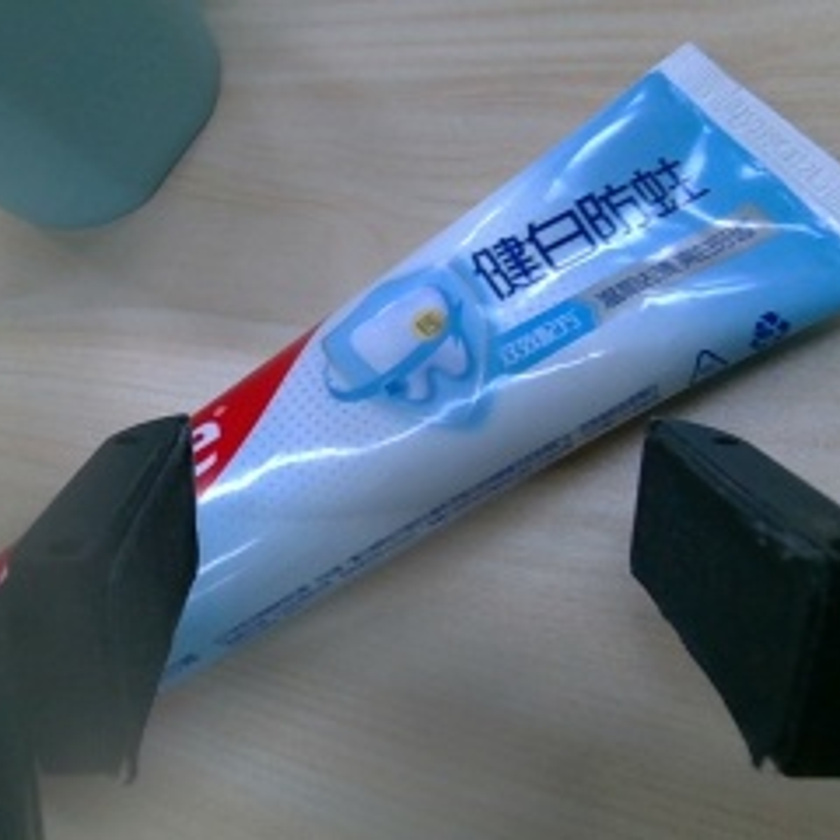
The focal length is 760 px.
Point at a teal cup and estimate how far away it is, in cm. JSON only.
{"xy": [43, 96], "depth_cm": 14.9}
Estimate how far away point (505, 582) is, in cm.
13.5
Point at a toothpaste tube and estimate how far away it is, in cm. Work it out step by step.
Position in the image: (687, 236)
Opposite edges: (430, 243), (549, 461)
Apparent size = sqrt((549 - 430)^2 + (461 - 243)^2) = 248 px
Real size: about 4.3 cm
Depth = focal length * real size / apparent size = 760 * 4.3 / 248 = 13.2 cm
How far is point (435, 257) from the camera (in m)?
0.13
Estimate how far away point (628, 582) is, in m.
0.13
